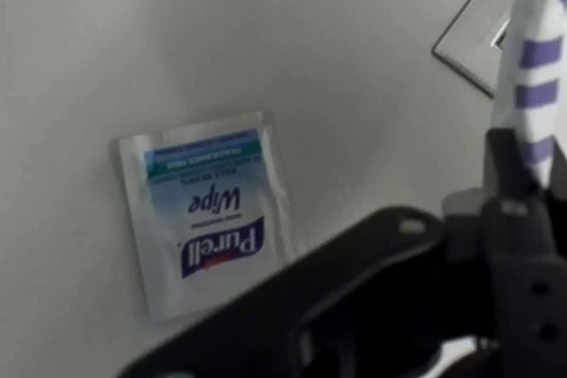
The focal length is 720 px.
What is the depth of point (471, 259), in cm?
11.9
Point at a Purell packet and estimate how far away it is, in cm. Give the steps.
Position in the image: (210, 210)
Edge pixels: (134, 230), (287, 201)
Apparent span = √((287 - 134)² + (230 - 201)²) = 156 px
Actual span ≈ 5.0 cm
Distance = focal length × actual span / apparent span = 720 × 5.0 / 156 = 23.1 cm
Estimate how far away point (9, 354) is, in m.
0.220
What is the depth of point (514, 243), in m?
0.117
